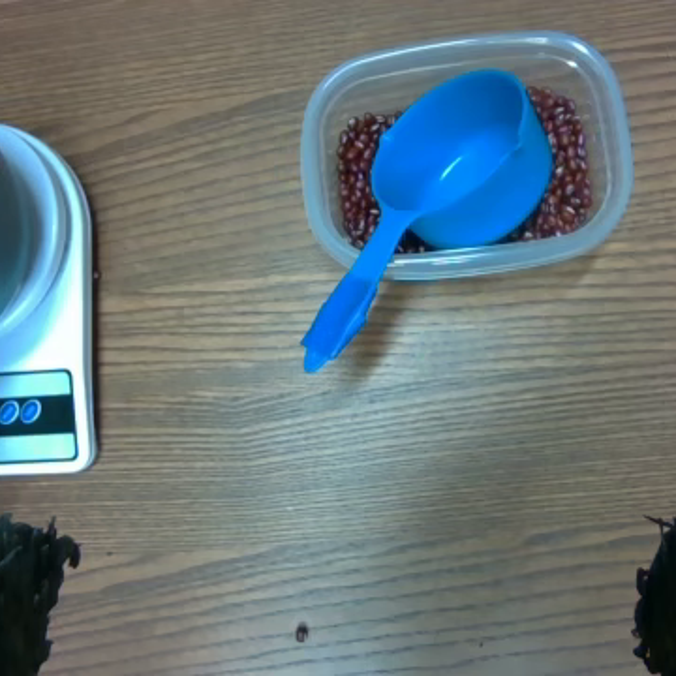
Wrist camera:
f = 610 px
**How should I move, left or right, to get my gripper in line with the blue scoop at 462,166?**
Right.

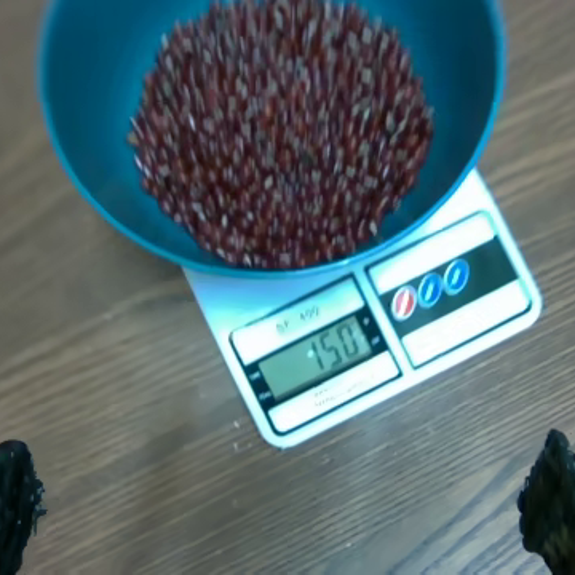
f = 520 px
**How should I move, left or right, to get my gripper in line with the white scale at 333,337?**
Right.

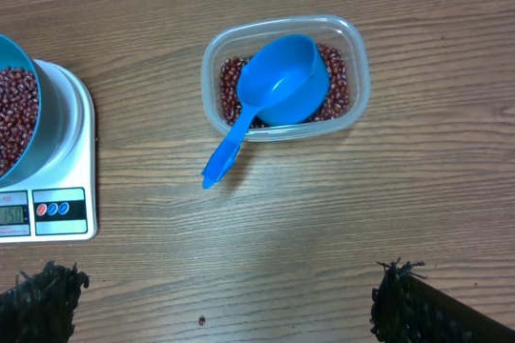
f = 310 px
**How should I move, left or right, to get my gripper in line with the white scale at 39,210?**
Left.

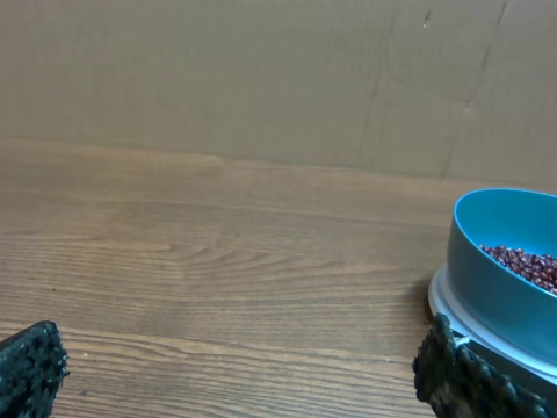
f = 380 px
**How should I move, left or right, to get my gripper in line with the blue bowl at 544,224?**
Right.

